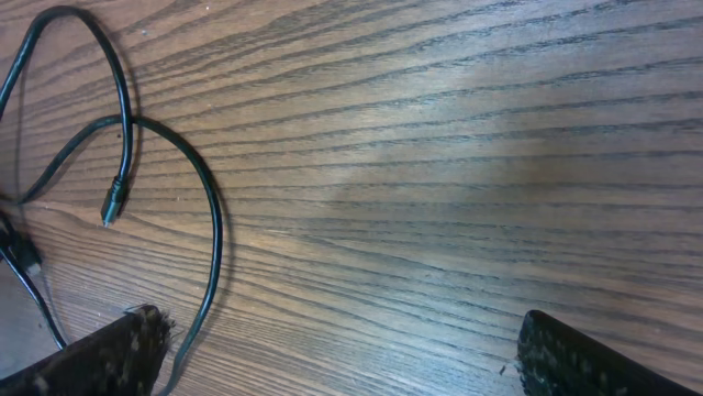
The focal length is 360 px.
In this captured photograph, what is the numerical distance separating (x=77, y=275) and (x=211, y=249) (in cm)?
14.2

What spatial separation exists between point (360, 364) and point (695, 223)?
15.0 cm

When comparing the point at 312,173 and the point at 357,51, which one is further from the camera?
the point at 312,173

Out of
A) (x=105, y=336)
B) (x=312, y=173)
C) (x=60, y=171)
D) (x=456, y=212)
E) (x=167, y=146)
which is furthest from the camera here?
(x=60, y=171)

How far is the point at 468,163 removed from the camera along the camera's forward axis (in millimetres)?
141

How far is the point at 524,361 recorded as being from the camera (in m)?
0.09

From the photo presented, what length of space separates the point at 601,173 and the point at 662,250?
0.03 m

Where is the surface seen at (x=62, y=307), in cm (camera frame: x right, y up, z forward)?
(-23.3, -9.0, 28.7)

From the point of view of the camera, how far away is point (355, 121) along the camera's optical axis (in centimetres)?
15.6

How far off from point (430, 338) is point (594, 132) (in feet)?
0.36

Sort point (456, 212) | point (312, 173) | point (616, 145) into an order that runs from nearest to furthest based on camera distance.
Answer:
point (616, 145), point (456, 212), point (312, 173)

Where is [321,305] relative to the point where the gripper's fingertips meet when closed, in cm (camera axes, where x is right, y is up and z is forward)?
(-1.4, -2.2, 9.1)

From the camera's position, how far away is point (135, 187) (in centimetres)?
22.0

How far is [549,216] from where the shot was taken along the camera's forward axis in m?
0.14

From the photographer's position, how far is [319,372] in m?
0.20

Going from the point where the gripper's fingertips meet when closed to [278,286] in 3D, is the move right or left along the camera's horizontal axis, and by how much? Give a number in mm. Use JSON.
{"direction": "left", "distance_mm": 38}

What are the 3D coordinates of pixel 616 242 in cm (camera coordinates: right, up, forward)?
(9.7, -1.7, 12.8)

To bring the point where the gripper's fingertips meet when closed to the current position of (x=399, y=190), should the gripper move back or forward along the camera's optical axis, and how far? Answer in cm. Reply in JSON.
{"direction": "forward", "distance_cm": 6.0}

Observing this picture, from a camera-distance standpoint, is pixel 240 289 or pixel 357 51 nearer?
pixel 357 51

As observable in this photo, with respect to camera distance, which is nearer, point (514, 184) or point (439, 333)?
point (514, 184)

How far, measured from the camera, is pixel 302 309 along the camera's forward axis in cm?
19.1

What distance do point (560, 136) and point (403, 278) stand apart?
0.09 meters

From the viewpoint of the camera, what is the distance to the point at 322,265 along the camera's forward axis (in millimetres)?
180

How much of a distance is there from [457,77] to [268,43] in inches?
3.40

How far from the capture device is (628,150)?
0.12 m

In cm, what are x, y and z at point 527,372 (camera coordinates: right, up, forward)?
(4.6, -4.5, 9.1)

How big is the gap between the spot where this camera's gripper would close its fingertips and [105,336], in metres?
0.06
